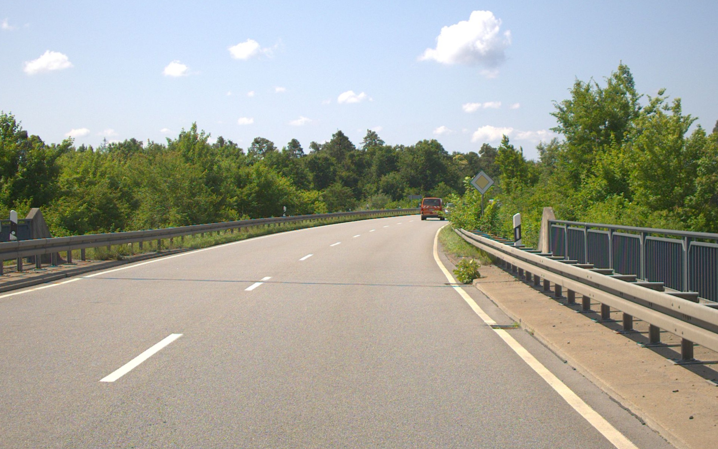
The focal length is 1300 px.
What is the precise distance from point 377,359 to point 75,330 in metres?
4.40

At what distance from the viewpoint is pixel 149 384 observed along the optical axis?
10.8 meters

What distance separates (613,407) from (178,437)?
3399mm

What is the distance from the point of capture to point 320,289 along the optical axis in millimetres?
23534

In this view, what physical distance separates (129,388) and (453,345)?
14.8 ft

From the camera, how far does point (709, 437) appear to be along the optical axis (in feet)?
26.8

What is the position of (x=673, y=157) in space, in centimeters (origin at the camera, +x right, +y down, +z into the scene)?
(909, -192, 3747)

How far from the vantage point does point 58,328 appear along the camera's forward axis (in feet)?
51.0

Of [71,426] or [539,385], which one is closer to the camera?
[71,426]

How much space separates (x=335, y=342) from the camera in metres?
14.4

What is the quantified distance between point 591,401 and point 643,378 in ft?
3.26

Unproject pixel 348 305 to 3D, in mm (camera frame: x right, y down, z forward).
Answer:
(-155, 1220, 19657)

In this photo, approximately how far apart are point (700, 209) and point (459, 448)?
29.5 meters

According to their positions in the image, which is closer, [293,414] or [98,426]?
[98,426]

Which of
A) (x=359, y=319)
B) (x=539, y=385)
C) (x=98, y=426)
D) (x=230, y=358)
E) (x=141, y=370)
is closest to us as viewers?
(x=98, y=426)

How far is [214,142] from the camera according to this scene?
75.8m

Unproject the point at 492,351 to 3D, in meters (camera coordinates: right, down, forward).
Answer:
(1.41, 1.33, 13.65)

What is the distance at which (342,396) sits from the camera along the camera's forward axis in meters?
10.4

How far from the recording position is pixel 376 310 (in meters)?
18.9

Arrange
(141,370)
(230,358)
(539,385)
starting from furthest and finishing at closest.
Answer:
(230,358)
(141,370)
(539,385)

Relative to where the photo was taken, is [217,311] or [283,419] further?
[217,311]

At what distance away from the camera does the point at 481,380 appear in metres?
11.3

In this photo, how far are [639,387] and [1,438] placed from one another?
5.01 metres
